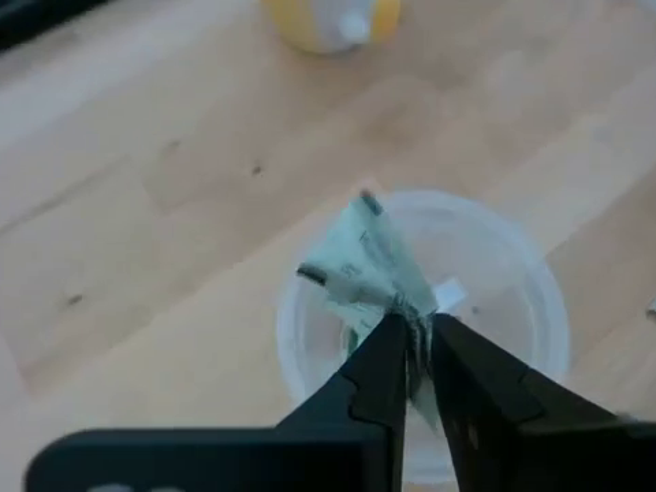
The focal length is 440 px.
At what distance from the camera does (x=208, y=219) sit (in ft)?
0.790

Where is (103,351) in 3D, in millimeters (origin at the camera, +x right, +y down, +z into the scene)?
(-107, 51, 222)

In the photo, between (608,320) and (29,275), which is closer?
(608,320)

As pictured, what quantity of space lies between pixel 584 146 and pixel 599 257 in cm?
6.5

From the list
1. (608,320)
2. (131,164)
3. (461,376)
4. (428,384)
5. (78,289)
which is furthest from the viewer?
(131,164)

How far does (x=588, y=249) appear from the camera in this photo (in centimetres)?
21.1

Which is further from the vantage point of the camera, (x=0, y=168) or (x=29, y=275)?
(x=0, y=168)

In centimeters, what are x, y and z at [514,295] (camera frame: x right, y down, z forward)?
(9.1, 2.4, 20.8)

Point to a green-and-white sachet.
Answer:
[369,267]

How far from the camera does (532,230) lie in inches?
8.61

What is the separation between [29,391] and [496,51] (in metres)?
0.308

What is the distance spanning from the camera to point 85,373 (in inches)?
8.64

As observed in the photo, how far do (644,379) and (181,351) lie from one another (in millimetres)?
217

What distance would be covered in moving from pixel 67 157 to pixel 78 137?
0.014m

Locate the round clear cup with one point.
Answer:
(533, 295)

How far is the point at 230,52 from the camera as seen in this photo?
0.279 metres

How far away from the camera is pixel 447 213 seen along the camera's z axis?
227 millimetres

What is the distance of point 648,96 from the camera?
239 mm

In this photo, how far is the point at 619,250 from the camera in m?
0.210
